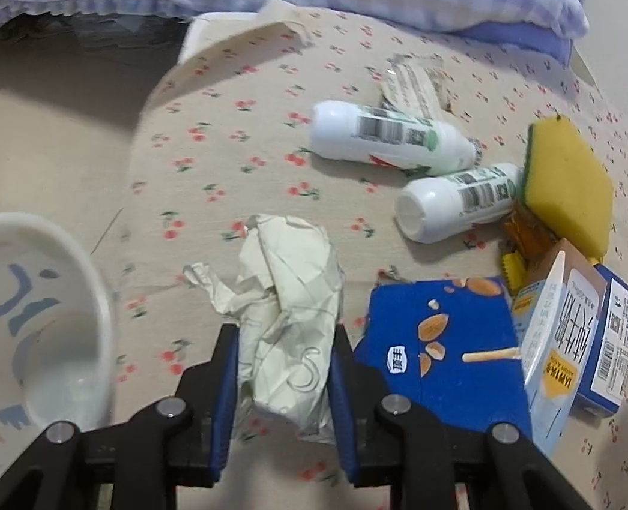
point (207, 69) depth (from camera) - 276 millimeters
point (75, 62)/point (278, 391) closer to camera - Point (278, 391)
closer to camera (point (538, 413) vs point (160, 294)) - Point (538, 413)
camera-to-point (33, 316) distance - 289 millimeters
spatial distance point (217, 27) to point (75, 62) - 675 millimeters
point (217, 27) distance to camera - 311 millimeters
